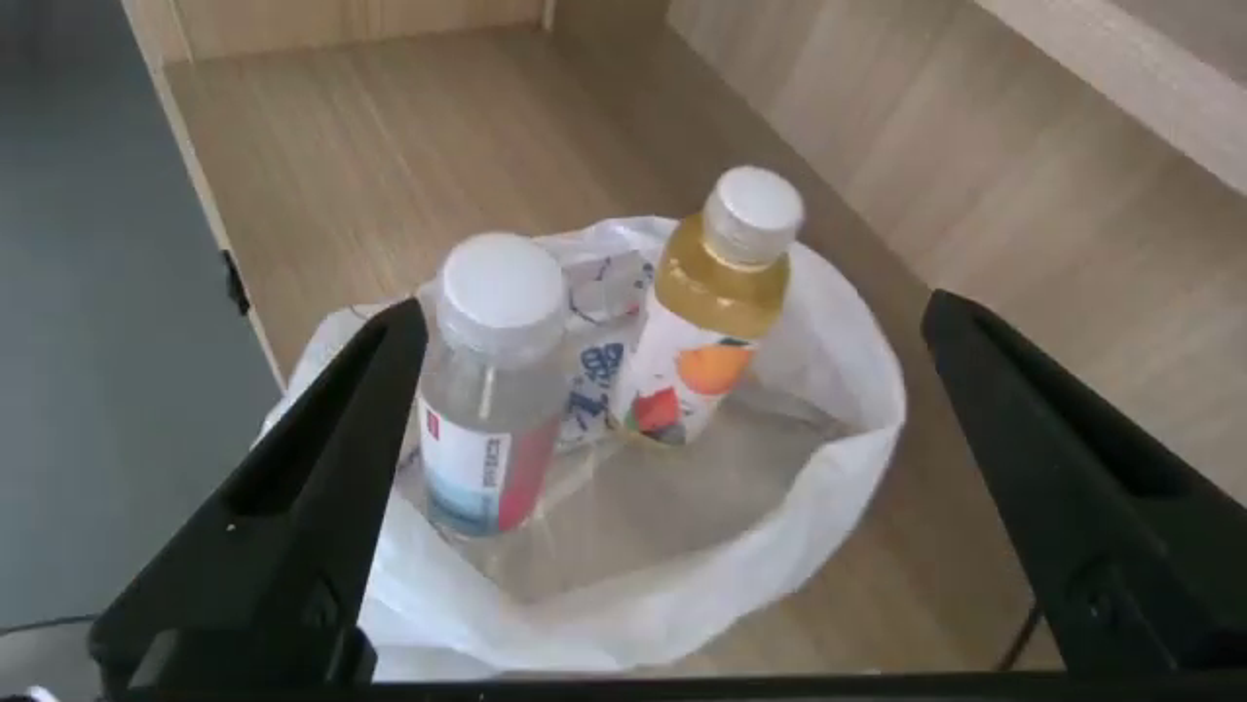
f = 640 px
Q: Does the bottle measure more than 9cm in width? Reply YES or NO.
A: NO.
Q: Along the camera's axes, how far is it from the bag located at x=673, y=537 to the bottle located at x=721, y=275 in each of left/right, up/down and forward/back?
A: Right 1.5cm, up 13.6cm and back 7.5cm.
